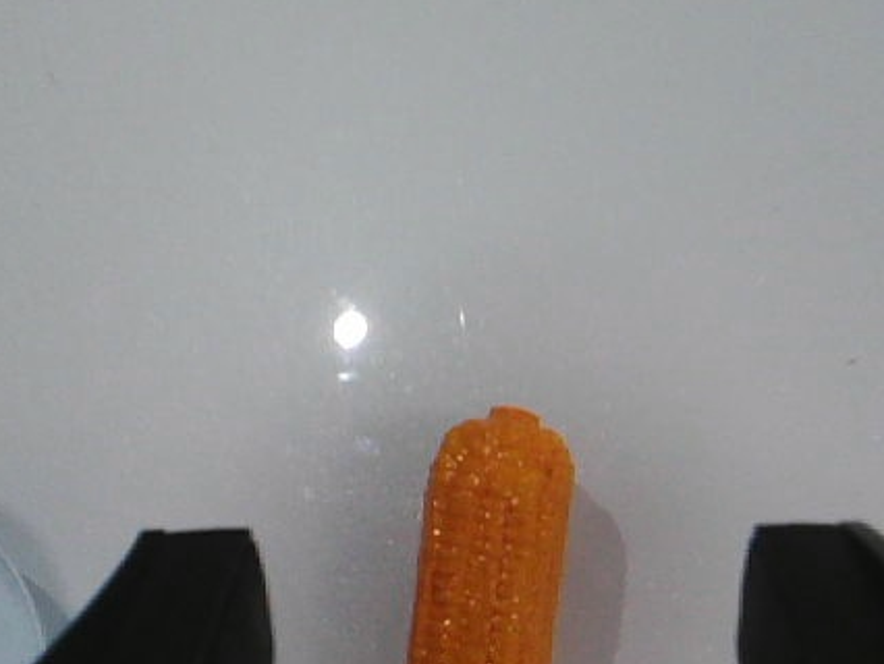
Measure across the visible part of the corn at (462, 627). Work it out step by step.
True size ≈ 4.1 cm
Edge pixels: (414, 622), (550, 638)
Apparent size = sqrt((550 - 414)^2 + (638 - 622)^2) = 137 px
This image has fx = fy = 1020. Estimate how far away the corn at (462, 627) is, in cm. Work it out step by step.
Depth = focal length * true size / apparent size = 1020 * 4.1 / 137 = 30.5 cm
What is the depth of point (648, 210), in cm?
39.9
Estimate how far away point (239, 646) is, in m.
0.102
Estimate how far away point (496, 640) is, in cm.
29.7
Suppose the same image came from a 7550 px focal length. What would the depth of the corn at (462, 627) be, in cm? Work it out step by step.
Depth = focal length * true size / apparent size = 7550 * 4.1 / 137 = 225.9 cm
